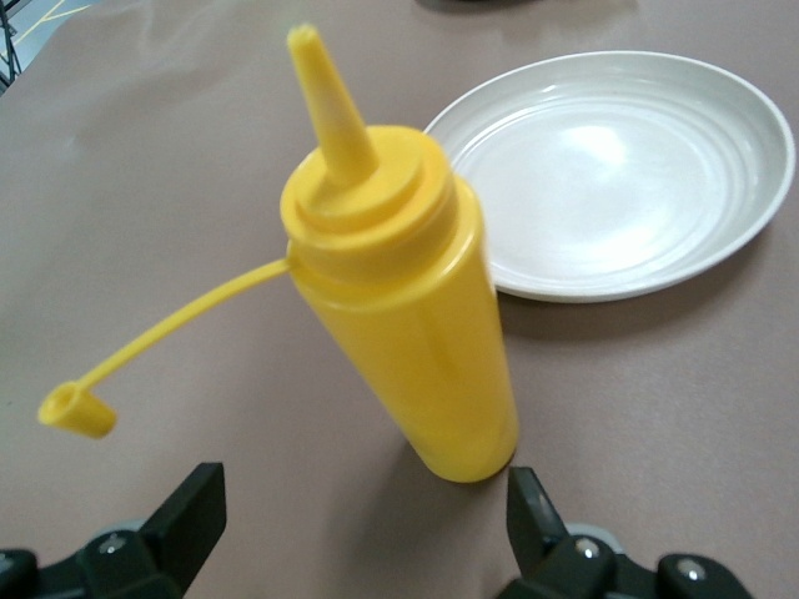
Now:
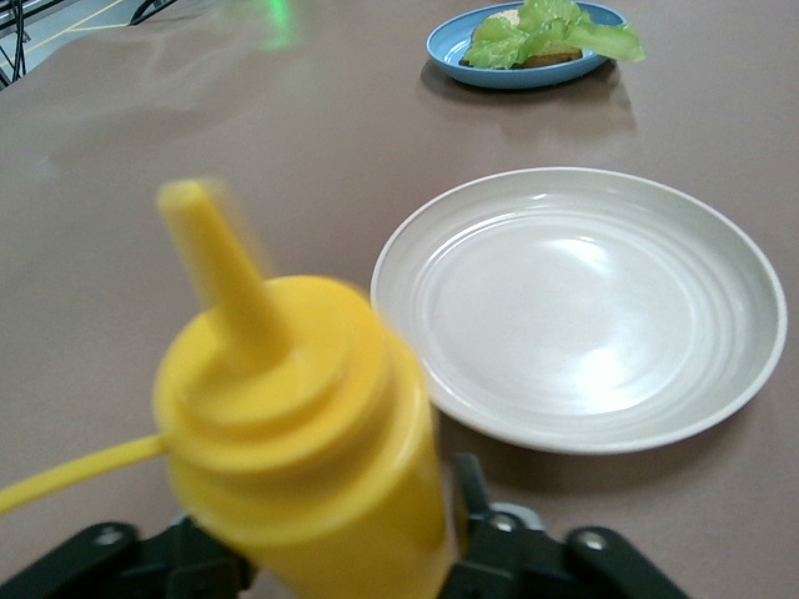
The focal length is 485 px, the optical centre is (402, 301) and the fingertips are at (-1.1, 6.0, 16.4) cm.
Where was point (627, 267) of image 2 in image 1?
[640, 140]
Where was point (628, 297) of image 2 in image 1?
[643, 167]
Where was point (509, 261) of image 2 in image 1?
[527, 154]
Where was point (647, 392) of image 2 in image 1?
[668, 243]
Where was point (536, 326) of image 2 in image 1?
[559, 206]
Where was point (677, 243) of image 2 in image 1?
[686, 109]
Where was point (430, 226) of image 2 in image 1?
[448, 133]
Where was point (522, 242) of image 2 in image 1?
[537, 135]
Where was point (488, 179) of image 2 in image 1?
[497, 79]
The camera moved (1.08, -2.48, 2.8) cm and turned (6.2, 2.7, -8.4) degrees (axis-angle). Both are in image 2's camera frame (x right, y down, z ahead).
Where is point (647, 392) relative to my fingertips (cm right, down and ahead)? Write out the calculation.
Same point in image 1: (668, 243)
Lens distortion: small
Without the rotation = (668, 243) rotated by (-6.2, -2.7, 8.4) degrees = (640, 333)
Disparity in y = 333 - 392 = -59 px
Pixels from centre = 333 - 301 = 32 px
Depth = (focal length * move down - pixels from centre * move ahead) / disparity = (485 * (-2.48) - 32 * 2.8) / (-59) = (-1202.8 - 89.6) / (-59) = -1292.4 / (-59) = 21.9 cm
Right of the camera = (x - centre x) * depth / focal length = (647 - 402) * 21.9 / 485 = 11.1 cm
Down from the camera = (y - centre y) * depth / focal length = (392 - 301) * 21.9 / 485 = 4.1 cm
From the fingertips = (right, down, depth) - fingertips = (11.1, 4.1, 21.9) - (-1.1, 6.0, 16.4) = (12.2, -1.9, 5.5) cm
Between the fingers? no
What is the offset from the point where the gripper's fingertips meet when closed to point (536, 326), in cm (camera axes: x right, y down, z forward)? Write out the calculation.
Same point in image 1: (559, 206)
Lens distortion: small
Without the rotation = (559, 206) rotated by (-6.2, -2.7, 8.4) degrees = (540, 282)
Disparity in y = 282 - 326 = -44 px
Pixels from centre = 282 - 301 = -19 px
Depth = (focal length * move down - pixels from centre * move ahead) / disparity = (485 * (-2.48) - (-19) * 2.8) / (-44) = (-1202.8 - (-53.2)) / (-44) = -1149.6 / (-44) = 26.1 cm
Right of the camera = (x - centre x) * depth / focal length = (536 - 402) * 26.1 / 485 = 7.2 cm
Down from the camera = (y - centre y) * depth / focal length = (326 - 301) * 26.1 / 485 = 1.3 cm
From the fingertips = (right, down, depth) - fingertips = (7.2, 1.3, 26.1) - (-1.1, 6.0, 16.4) = (8.3, -4.7, 9.7) cm
Between the fingers? no
